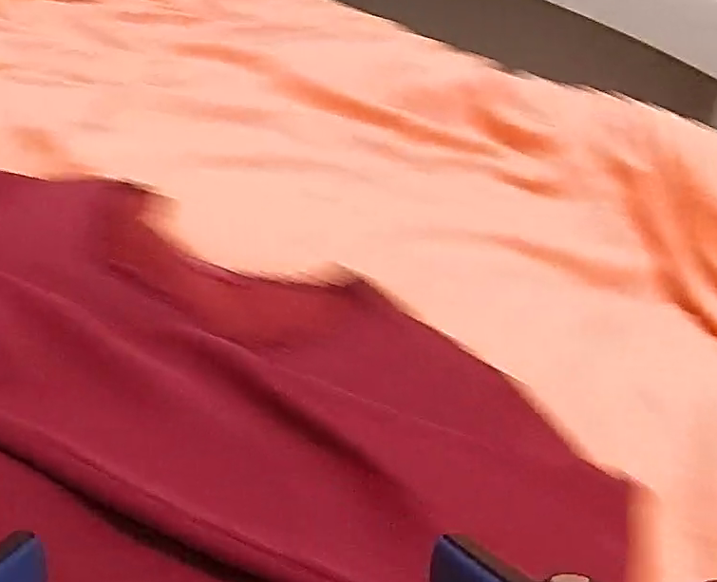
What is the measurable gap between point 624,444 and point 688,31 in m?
1.43

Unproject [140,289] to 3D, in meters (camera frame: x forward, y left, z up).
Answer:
(0.338, 0.108, 0.002)

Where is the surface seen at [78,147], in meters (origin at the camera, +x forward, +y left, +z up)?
(0.476, 0.199, 0.108)

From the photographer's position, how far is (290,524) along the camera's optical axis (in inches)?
9.02

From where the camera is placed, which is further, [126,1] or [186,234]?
[126,1]

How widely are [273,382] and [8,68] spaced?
0.58m

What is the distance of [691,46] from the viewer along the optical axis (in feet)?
4.80

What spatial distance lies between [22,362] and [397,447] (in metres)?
0.16

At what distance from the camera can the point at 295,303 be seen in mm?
391

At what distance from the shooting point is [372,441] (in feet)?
0.93

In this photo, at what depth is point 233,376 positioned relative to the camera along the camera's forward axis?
0.955ft

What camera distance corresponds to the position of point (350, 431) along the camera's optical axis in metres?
0.28

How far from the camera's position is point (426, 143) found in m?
0.78

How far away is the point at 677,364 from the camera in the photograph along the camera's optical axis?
496 millimetres

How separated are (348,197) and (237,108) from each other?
0.688 ft

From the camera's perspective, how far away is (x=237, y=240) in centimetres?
44.6

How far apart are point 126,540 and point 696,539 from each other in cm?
28.9

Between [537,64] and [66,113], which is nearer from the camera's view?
[66,113]

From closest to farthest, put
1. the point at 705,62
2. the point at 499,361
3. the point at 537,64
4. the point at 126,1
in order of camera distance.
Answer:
the point at 499,361 → the point at 126,1 → the point at 705,62 → the point at 537,64

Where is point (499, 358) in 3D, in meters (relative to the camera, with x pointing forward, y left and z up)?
(0.420, -0.085, -0.039)

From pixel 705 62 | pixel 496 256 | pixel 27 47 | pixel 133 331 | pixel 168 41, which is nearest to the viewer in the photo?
pixel 133 331

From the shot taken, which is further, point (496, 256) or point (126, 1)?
point (126, 1)

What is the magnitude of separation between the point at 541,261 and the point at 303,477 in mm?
396
